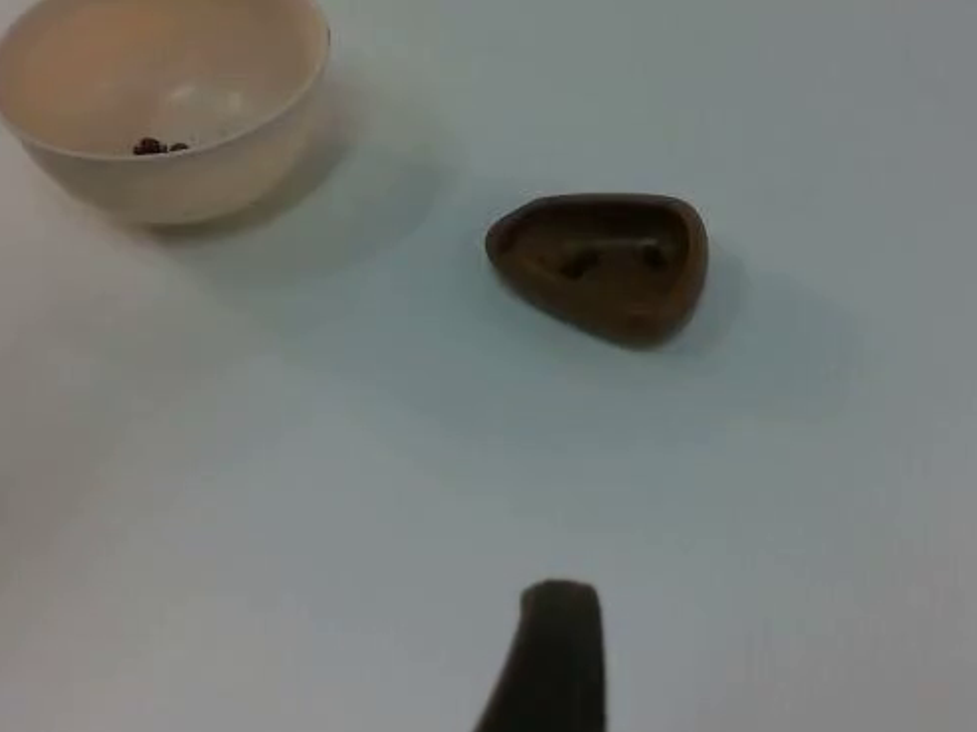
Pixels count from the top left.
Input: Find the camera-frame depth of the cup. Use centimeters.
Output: Approximately 53.4 centimetres.
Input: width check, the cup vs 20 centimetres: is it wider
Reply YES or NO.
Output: NO
